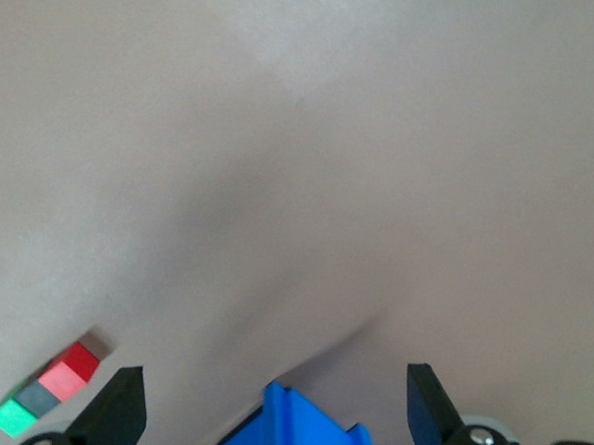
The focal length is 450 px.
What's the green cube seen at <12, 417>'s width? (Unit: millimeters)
About 36 mm across.
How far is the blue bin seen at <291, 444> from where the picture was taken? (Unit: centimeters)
Somewhere near 41.2 cm.
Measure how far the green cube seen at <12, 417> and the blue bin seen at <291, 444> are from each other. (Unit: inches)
About 11.2 in apart.
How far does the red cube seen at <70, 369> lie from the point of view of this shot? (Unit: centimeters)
It's 43.7 cm away.
